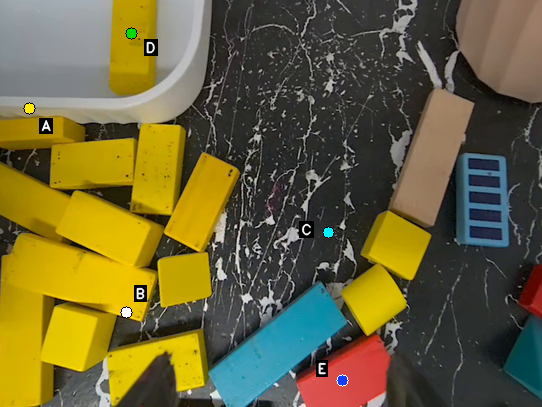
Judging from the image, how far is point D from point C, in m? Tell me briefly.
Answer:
Approximately 0.203 metres.
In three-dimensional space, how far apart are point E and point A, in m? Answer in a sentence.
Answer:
That's roughly 0.247 metres.
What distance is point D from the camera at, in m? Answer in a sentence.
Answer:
Point D sits about 0.271 metres away.
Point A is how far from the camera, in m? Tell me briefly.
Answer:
0.222 metres or so.
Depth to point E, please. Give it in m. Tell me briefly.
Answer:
Approximately 0.238 metres.
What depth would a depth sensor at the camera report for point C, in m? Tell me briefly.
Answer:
0.262 metres.
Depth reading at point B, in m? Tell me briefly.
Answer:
0.250 metres or so.
